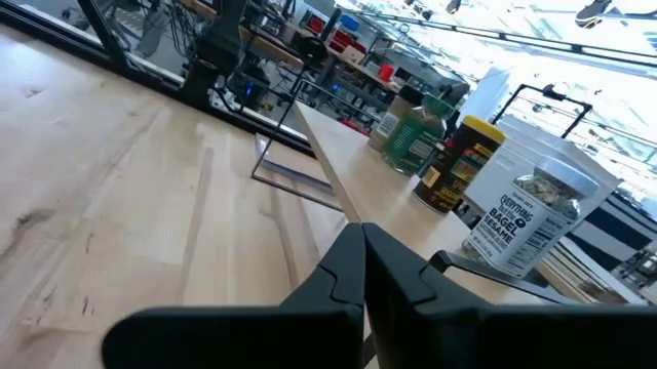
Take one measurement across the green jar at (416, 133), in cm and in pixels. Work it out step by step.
Real size ~ 5.4 cm
Edges: (401, 122), (433, 145)
Size in the image = sqrt((433 - 401)**2 + (145 - 122)**2) = 39 px
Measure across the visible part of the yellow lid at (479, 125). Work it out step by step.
Real size ~ 4.8 cm
Edges: (465, 117), (504, 139)
Size in the image = sqrt((504 - 465)**2 + (139 - 117)**2) = 45 px
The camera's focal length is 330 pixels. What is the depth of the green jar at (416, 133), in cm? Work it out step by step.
Distance from the camera = focal length * real size / size in the image = 330 * 5.4 / 39 = 45.7 cm
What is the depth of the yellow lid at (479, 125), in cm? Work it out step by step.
Distance from the camera = focal length * real size / size in the image = 330 * 4.8 / 45 = 35.2 cm
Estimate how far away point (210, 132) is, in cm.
63.5
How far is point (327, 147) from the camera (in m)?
0.368
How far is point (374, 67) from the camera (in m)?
4.986
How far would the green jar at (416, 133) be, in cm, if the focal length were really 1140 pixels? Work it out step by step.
Distance from the camera = focal length * real size / size in the image = 1140 * 5.4 / 39 = 157.8 cm
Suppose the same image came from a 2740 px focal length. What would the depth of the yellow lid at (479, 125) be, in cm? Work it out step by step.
Distance from the camera = focal length * real size / size in the image = 2740 * 4.8 / 45 = 292.3 cm
